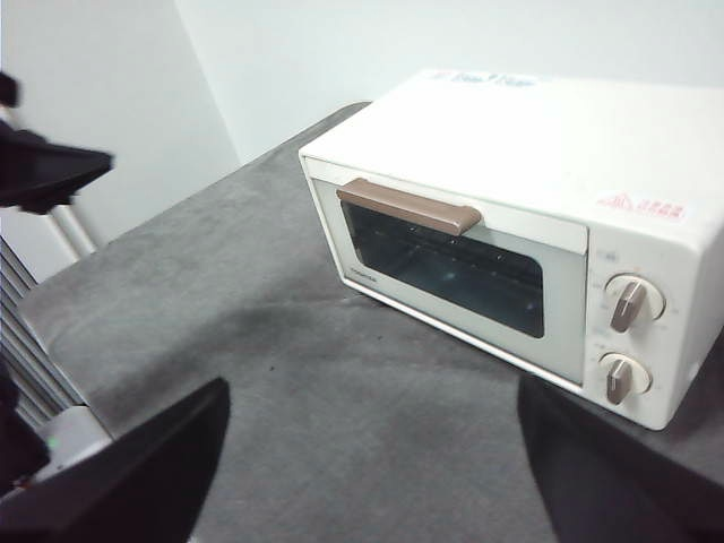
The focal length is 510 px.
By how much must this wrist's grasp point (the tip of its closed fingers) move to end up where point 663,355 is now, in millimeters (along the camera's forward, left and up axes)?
(222, -196, -28)

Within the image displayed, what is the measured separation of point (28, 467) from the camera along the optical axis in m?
0.505

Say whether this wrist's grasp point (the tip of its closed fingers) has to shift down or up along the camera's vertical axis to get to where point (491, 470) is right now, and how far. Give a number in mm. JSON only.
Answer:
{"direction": "down", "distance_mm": 136}

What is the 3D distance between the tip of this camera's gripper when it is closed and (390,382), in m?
0.404

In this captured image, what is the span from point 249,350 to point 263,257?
187mm

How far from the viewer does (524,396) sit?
0.119 meters

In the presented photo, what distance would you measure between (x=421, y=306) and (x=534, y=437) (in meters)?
0.438

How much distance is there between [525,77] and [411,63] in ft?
1.757

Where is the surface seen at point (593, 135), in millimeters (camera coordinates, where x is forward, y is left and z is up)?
(406, -176, 107)

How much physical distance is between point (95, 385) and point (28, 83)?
43.12 inches

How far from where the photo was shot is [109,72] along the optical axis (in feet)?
4.716

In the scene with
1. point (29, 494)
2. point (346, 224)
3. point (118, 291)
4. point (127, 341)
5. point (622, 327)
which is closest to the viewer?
point (29, 494)

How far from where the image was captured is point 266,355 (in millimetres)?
585

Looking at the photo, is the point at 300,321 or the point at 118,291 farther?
the point at 118,291

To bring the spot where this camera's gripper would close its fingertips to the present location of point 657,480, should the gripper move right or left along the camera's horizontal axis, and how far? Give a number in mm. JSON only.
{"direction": "right", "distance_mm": 42}

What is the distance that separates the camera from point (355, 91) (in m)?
1.175

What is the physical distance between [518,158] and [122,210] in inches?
57.98

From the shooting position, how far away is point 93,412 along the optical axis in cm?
57.4

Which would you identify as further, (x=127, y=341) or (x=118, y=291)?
(x=118, y=291)

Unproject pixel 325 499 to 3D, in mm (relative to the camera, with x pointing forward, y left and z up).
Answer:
(435, 39, -195)

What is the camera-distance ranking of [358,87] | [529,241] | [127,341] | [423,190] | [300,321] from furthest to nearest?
[358,87] > [127,341] > [300,321] > [423,190] > [529,241]

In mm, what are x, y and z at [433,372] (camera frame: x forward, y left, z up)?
(515, -63, -104)

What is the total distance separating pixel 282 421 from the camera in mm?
508

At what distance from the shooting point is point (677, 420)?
42.4cm

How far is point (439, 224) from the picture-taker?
391 millimetres

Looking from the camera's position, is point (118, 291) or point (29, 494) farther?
point (118, 291)

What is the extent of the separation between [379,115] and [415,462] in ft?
1.108
